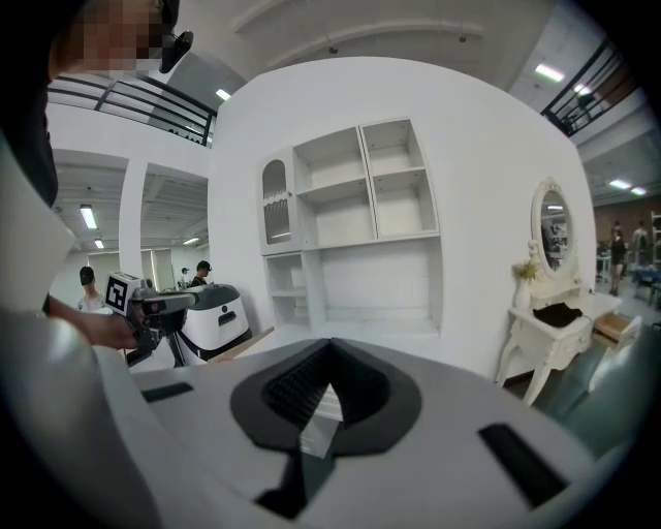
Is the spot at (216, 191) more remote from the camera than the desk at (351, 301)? yes
